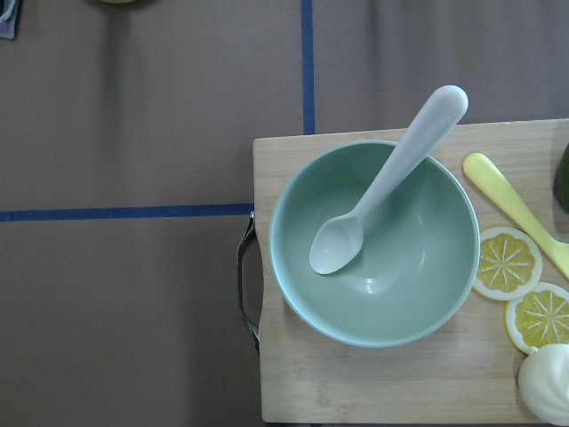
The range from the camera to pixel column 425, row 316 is 273 mm.
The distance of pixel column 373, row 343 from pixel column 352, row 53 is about 248 mm.
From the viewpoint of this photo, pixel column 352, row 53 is 366 mm away.
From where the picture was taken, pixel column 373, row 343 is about 265 mm away.
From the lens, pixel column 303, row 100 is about 369 mm away.
